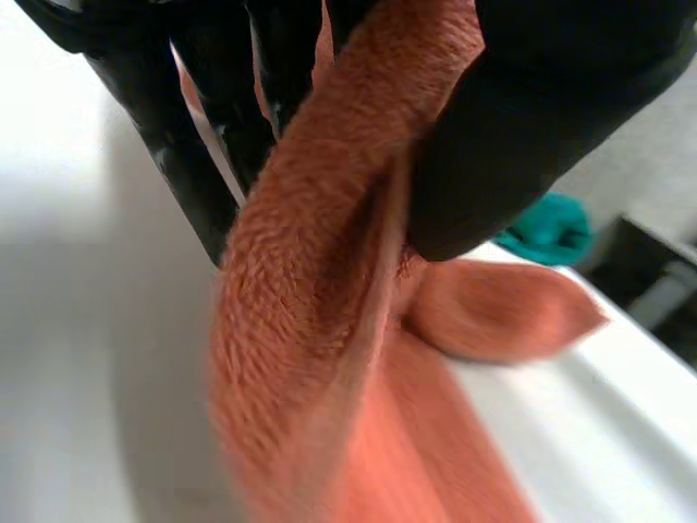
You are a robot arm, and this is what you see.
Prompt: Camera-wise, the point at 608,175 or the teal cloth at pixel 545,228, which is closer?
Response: Looks like the teal cloth at pixel 545,228.

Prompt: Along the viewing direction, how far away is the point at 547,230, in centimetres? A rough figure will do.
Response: Close to 53 cm.

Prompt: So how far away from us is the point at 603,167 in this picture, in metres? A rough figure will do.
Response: Close to 1.28 m.

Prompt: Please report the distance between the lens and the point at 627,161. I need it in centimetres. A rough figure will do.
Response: 131 cm.

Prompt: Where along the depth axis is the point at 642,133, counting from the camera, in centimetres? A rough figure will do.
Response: About 124 cm from the camera.

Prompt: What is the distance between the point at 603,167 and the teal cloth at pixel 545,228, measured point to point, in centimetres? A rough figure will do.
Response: 94 cm

